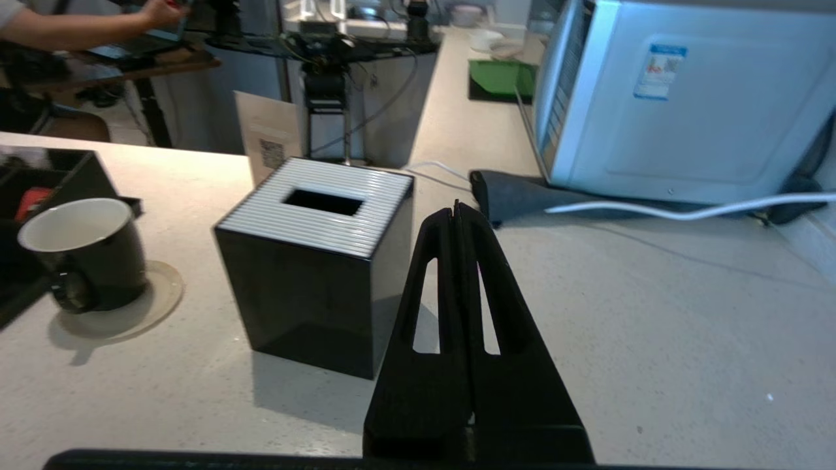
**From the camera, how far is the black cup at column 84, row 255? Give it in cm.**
38.5 cm or so.

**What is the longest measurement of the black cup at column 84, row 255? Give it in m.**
close to 0.117 m

